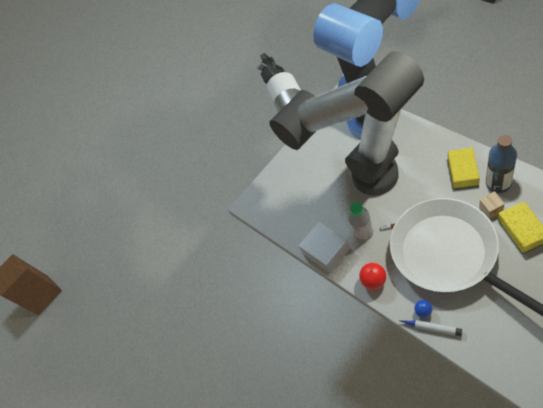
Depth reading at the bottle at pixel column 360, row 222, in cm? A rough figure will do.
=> 127 centimetres
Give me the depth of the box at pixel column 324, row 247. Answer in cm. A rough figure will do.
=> 132 centimetres
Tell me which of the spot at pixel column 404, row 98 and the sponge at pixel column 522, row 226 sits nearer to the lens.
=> the spot at pixel column 404, row 98
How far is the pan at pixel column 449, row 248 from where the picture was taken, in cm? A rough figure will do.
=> 128 centimetres
